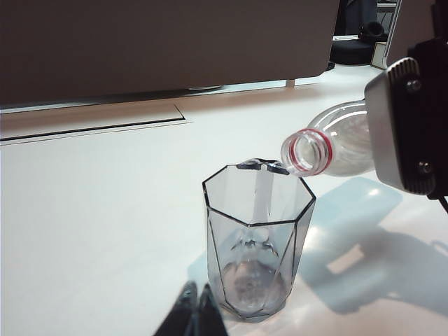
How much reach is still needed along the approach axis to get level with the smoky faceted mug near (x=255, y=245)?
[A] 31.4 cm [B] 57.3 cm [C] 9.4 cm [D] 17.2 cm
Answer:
[C] 9.4 cm
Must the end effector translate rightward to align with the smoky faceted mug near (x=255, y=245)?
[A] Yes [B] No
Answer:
[A] Yes
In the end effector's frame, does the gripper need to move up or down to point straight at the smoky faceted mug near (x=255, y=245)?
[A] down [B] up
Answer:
[A] down
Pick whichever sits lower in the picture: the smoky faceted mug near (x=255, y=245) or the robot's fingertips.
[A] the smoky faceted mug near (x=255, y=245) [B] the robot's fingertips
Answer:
[B] the robot's fingertips
